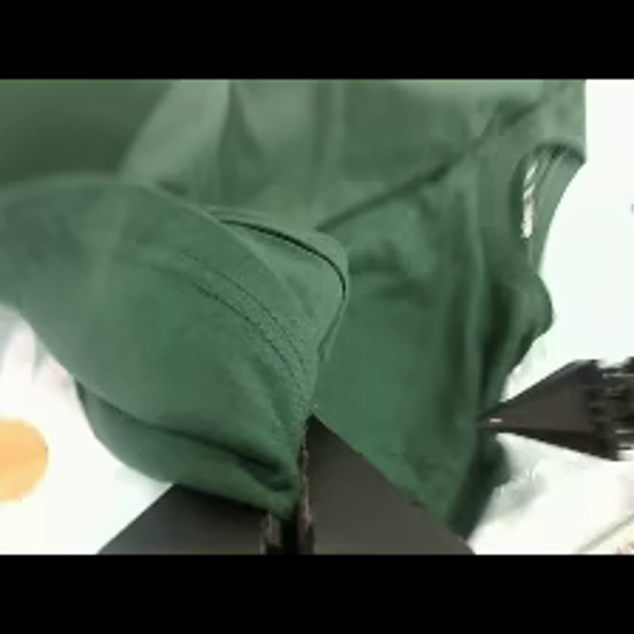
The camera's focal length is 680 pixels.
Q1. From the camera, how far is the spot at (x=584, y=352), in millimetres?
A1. About 540 millimetres

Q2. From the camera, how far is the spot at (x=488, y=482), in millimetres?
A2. About 478 millimetres

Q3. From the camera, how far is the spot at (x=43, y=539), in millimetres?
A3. About 320 millimetres

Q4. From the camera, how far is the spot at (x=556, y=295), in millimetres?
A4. About 529 millimetres

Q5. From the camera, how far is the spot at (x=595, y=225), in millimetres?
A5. About 571 millimetres

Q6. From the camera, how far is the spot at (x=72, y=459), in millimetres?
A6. About 330 millimetres

